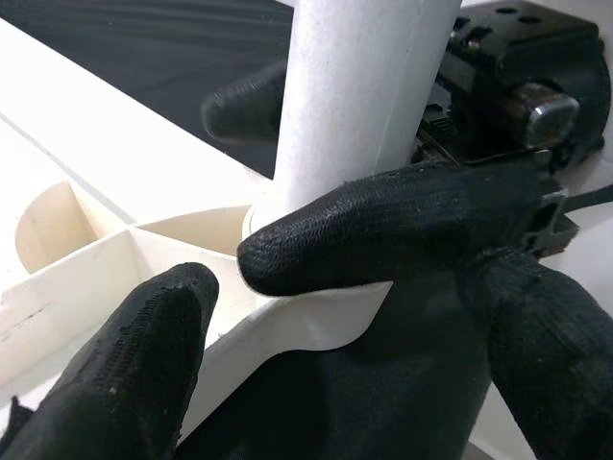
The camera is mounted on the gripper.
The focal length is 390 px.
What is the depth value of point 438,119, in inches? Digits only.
4.8
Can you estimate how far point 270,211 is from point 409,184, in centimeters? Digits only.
4.8
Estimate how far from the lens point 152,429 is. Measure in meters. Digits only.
0.063
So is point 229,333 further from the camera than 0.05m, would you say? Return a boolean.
true
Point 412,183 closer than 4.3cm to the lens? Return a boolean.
false
